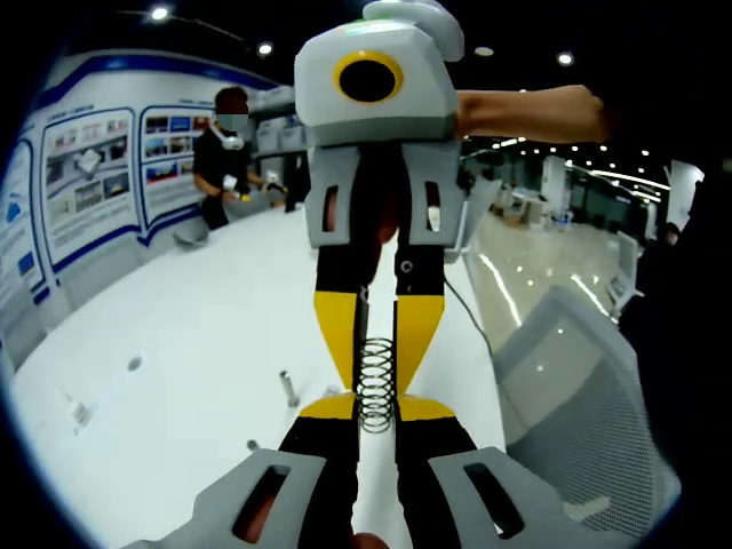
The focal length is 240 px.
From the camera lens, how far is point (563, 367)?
234 millimetres

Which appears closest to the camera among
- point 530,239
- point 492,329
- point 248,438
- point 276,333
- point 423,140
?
point 423,140

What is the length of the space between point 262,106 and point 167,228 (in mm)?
1567

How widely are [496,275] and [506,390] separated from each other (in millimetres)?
2557

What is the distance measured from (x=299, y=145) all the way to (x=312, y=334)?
240.7 cm

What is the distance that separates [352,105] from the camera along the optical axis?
0.085 meters

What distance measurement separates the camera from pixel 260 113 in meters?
2.072

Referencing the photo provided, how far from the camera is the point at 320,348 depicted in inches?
14.61

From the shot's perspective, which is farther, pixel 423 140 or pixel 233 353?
pixel 233 353

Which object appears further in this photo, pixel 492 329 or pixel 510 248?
pixel 510 248

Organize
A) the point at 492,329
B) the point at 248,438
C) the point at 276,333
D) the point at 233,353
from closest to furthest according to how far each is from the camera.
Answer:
the point at 248,438
the point at 233,353
the point at 276,333
the point at 492,329

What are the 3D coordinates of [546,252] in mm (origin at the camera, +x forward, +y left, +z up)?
(3376, -3046, 483)

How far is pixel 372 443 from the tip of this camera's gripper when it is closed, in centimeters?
16.7

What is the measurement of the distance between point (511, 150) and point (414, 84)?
22.569 feet

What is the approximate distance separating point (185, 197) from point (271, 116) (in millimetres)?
1370

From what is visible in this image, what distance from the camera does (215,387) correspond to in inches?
10.76

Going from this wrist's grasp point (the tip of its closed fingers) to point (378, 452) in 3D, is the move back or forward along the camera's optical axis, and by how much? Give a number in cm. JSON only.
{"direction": "forward", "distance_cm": 10.2}

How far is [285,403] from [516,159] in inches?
272.27

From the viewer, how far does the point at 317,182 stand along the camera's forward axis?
0.116 metres

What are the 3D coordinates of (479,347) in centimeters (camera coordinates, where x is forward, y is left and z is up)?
(37.1, -18.6, -11.4)

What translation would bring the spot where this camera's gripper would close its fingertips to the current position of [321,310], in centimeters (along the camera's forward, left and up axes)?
(-1.0, 2.5, 4.5)

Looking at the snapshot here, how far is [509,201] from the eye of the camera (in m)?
4.843

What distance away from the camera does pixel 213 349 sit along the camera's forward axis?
342 mm

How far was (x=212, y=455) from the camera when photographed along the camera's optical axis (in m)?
0.179

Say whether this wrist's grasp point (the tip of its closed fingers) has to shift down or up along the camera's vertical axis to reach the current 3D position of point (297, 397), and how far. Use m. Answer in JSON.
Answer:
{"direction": "down", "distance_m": 0.095}

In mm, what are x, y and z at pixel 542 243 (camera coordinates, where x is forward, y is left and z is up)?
(3810, -3355, 721)

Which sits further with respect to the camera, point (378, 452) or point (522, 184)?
point (522, 184)
